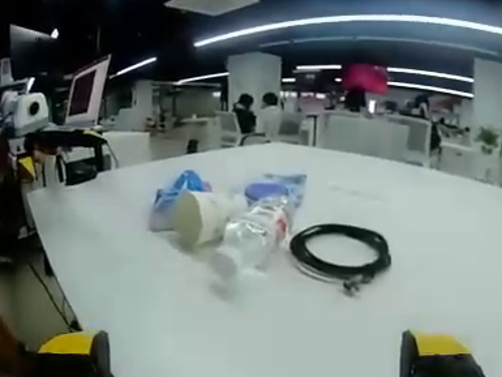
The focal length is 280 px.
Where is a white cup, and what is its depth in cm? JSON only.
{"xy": [202, 214], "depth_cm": 32.3}
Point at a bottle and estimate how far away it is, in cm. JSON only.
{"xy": [254, 234], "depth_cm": 29.7}
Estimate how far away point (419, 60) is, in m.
4.02
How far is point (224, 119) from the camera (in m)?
3.90
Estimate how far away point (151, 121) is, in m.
5.03
